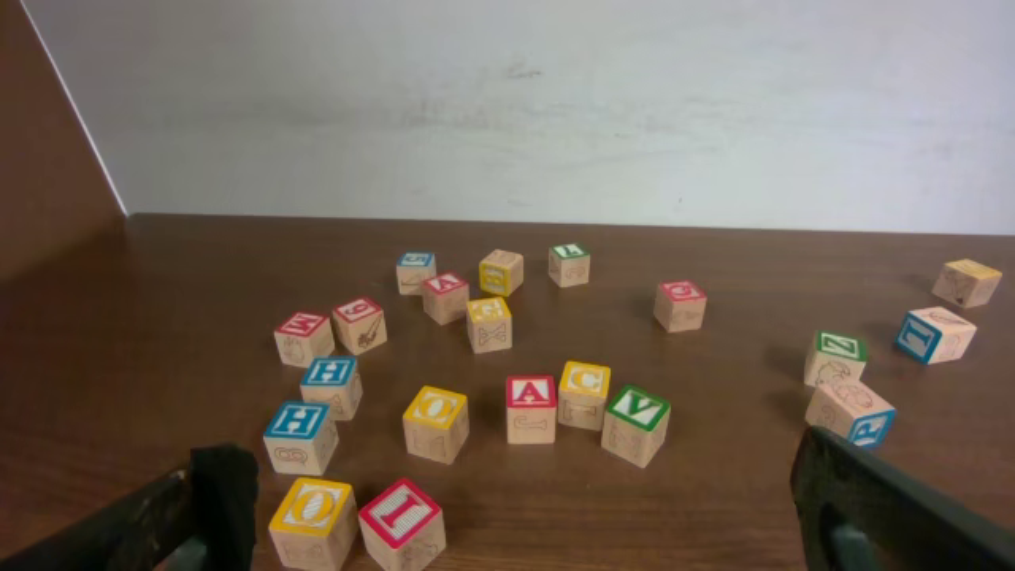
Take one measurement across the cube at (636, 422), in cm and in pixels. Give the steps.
True size ≈ 4.0 cm
Edge pixels: (620, 455), (650, 395)
Apparent size = √((650 - 620)² + (455 - 395)²) = 67 px
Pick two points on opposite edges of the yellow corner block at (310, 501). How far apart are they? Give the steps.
True size ≈ 2.8 cm
Edge pixels: (306, 535), (314, 480)
Apparent size = √((314 - 306)² + (535 - 480)²) = 56 px
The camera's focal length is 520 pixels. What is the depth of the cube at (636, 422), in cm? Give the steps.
Distance from the camera = focal length × true size / apparent size = 520 × 4.0 / 67 = 31.0 cm
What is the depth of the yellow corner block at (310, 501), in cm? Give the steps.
Distance from the camera = focal length × true size / apparent size = 520 × 2.8 / 56 = 26.0 cm
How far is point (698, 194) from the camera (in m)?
0.59
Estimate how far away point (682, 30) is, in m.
0.51
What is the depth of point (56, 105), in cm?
59.1
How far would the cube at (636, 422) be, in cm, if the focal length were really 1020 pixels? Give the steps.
Distance from the camera = focal length × true size / apparent size = 1020 × 4.0 / 67 = 60.9 cm
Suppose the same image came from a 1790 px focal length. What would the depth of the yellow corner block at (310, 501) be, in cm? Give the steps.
Distance from the camera = focal length × true size / apparent size = 1790 × 2.8 / 56 = 89.5 cm
